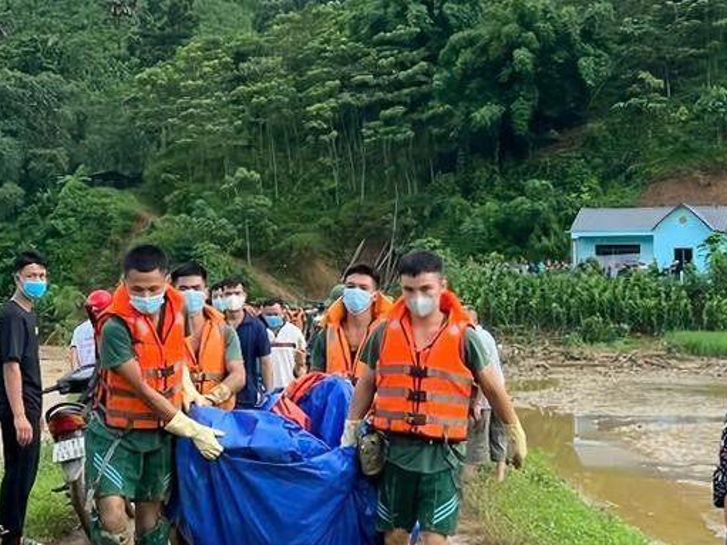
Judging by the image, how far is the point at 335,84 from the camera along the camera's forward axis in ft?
157

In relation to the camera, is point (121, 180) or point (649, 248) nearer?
point (649, 248)

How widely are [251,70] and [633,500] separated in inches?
1593

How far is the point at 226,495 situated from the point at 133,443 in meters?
0.53

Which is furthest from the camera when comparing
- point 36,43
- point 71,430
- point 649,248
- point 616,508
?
point 36,43

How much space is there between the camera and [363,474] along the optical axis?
17.6 ft

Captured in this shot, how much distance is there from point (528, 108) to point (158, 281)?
41.0m

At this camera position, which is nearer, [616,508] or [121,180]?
[616,508]

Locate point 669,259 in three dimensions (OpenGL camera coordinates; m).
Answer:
(10.18, 0.47, -38.59)

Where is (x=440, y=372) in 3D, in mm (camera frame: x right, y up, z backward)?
(337, -445, -5097)

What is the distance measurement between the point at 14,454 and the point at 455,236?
38.0 metres

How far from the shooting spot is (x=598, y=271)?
35193mm

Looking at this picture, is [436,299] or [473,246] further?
[473,246]

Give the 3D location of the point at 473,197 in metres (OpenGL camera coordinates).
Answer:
(4.48, 3.16, -46.79)

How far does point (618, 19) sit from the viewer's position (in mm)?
47127

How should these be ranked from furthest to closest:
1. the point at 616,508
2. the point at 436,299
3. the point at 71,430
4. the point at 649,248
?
the point at 649,248 → the point at 616,508 → the point at 71,430 → the point at 436,299

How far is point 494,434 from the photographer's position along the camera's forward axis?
10860 millimetres

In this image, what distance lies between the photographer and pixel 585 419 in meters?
19.8

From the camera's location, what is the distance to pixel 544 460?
1387 centimetres

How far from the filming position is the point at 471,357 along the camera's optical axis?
5.10 m

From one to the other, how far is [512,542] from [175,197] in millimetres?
42815

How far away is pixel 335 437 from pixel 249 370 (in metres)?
2.43

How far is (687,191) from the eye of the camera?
143 ft
